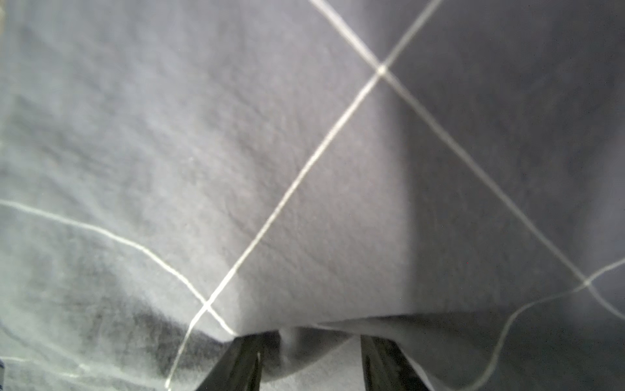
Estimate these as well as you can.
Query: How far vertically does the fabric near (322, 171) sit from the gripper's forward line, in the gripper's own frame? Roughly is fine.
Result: I'd say 68 millimetres up.
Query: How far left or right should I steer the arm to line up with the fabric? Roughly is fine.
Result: Estimate: 3 millimetres right.
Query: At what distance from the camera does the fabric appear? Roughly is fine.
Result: 57 millimetres from the camera.
